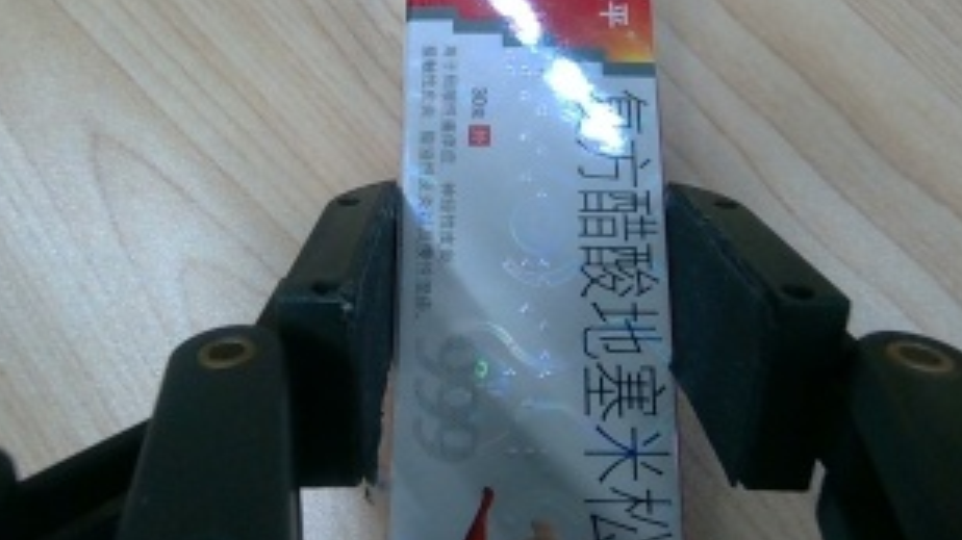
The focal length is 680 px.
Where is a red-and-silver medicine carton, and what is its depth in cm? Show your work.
Position in the image: (532, 469)
Opposite edges: (404, 232), (663, 232)
Size in the image = 663 - 404 = 259 px
Physical size ≈ 3.5 cm
Depth = focal length * physical size / size in the image = 680 * 3.5 / 259 = 9.2 cm
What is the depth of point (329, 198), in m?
0.13
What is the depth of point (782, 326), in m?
0.07
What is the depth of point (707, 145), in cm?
13.0
